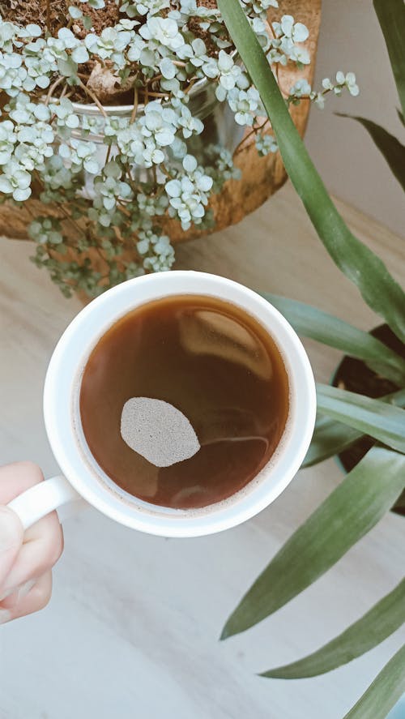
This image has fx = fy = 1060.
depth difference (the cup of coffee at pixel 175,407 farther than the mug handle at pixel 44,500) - 5.0 cm.
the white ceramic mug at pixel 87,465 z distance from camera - 34.5 cm.
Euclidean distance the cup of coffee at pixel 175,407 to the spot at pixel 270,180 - 11.5 cm.
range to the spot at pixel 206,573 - 48.5 cm.
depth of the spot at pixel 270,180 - 43.5 cm.
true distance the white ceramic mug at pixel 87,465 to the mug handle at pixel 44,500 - 2.5 cm.
